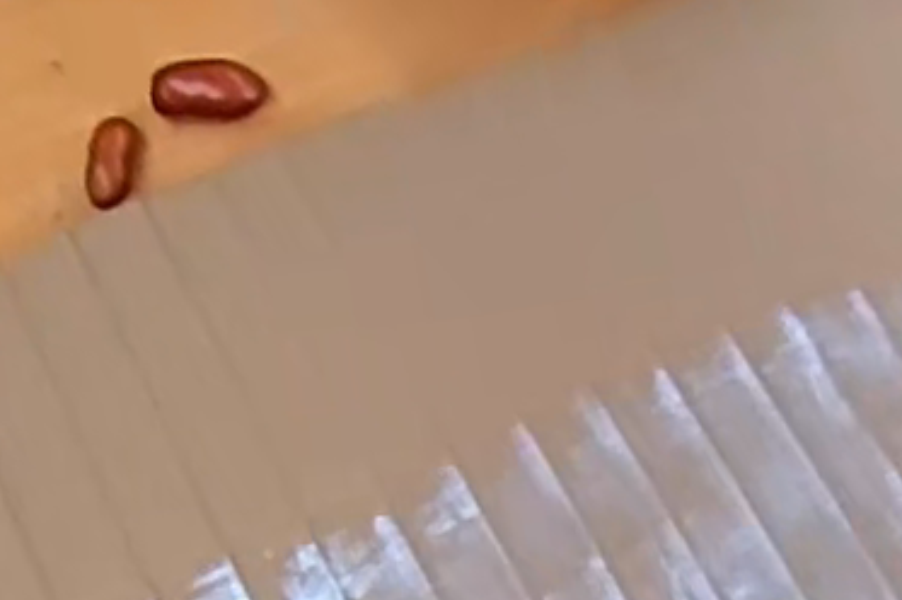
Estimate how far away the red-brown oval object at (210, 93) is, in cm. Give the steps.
Opposite edges: (149, 89), (270, 89)
Actual span ≈ 4.1 cm
Span in the image = 270 - 149 = 121 px
Focal length ≈ 1580 px
Distance from the camera = focal length × actual span / span in the image = 1580 × 4.1 / 121 = 53.5 cm
